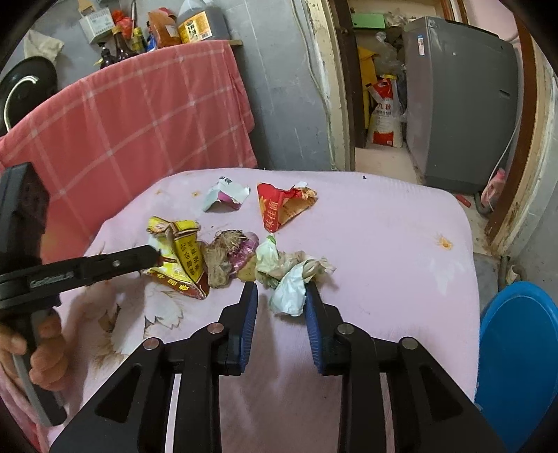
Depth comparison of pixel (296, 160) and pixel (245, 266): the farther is pixel (296, 160).
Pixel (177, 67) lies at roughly 293 millimetres from the camera.
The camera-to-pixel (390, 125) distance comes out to 1146 millimetres.
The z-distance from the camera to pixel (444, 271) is 111 millimetres.
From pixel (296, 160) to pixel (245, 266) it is 588 millimetres.
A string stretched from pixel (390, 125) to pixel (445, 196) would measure 1318 millimetres.
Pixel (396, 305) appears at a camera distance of 107 millimetres.
